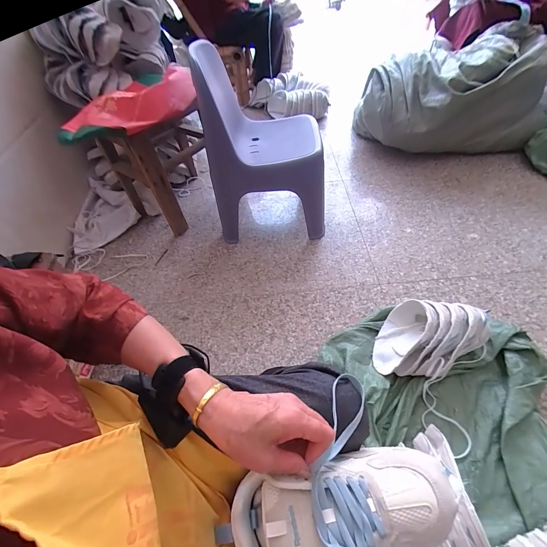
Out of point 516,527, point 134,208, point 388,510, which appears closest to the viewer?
point 388,510

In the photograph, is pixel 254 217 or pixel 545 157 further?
pixel 545 157

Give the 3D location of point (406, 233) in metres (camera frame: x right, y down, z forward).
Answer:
(0.517, -0.155, 1.092)

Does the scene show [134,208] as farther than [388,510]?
Yes

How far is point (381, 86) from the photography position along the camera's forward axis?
129.5 centimetres

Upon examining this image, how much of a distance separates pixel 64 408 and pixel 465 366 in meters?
0.87

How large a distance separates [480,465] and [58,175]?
1.59 m

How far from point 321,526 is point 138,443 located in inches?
7.59

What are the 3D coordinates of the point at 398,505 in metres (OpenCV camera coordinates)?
(0.126, 0.235, 0.281)

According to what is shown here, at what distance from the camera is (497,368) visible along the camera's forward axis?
762 mm

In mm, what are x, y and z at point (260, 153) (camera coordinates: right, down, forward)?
(-46, -416, 963)

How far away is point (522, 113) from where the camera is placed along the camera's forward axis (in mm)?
1281

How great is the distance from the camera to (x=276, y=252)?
106.6 centimetres

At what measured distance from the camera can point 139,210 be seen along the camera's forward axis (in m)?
1.16

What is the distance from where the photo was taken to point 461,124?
1230 mm

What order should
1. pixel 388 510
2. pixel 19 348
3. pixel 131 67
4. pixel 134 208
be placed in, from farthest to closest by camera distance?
pixel 134 208 → pixel 131 67 → pixel 388 510 → pixel 19 348

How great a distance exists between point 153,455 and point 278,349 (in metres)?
0.55

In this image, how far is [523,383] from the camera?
0.70 m

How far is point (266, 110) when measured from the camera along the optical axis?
65.48 inches

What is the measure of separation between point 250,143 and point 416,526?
98.7cm

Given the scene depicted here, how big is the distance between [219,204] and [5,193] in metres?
0.74

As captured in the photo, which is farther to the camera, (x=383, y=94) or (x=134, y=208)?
(x=383, y=94)

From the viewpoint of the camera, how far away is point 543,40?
48.33 inches
